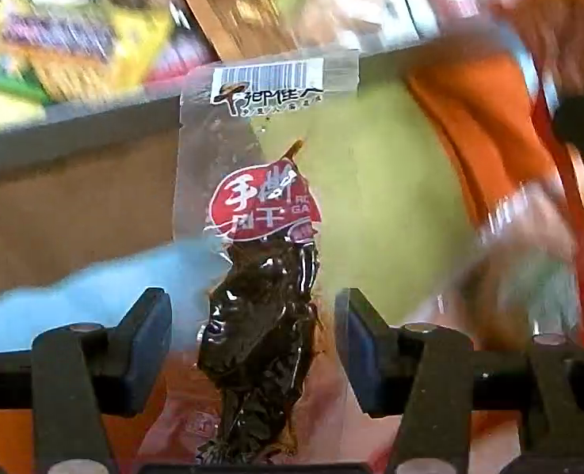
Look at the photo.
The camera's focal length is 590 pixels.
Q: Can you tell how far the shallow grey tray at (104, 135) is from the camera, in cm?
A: 23.8 cm
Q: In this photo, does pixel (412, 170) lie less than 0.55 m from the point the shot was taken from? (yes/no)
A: yes
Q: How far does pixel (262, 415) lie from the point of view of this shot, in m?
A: 0.131 m
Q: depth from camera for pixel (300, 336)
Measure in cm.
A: 14.0 cm
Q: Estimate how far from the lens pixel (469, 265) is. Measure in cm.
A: 24.5 cm
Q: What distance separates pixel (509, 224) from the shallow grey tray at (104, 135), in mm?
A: 180 mm
